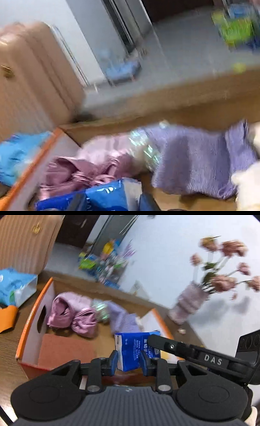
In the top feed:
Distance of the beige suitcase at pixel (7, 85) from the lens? 0.5 metres
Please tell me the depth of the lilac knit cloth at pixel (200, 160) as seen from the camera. 0.3 metres
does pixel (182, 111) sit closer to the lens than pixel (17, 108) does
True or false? true
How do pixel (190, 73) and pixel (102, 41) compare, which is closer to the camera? pixel (190, 73)
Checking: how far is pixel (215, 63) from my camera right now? 2.4 metres
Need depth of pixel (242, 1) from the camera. 2.6 metres
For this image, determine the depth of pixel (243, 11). 2.5 metres
